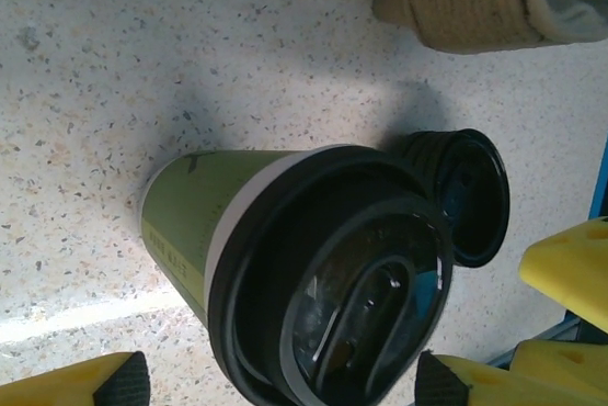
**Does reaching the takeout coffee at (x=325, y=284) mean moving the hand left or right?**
right

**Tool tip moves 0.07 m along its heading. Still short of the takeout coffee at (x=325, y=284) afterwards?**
No.

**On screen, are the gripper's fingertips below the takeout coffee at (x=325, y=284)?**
Yes.

